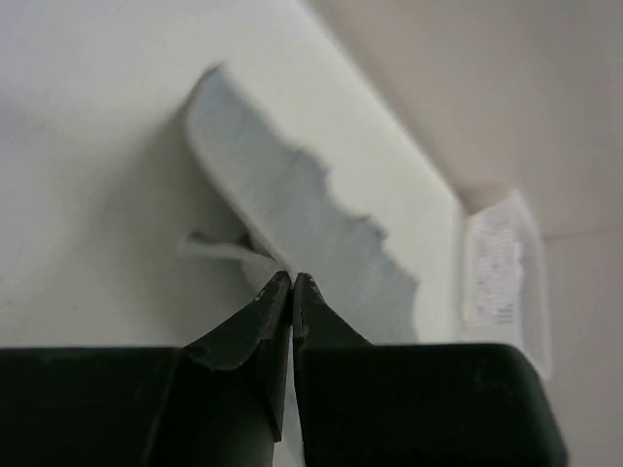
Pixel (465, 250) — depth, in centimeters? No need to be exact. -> That's 81 centimeters.
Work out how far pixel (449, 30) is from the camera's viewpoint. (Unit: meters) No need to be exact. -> Close to 0.54 meters.
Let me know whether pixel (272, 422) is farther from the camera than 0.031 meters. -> Yes.
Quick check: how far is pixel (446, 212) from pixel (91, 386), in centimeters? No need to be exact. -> They're about 80 centimeters apart.
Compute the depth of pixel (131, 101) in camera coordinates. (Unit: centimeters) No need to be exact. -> Estimated at 31 centimeters.
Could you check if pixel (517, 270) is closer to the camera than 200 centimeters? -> Yes.
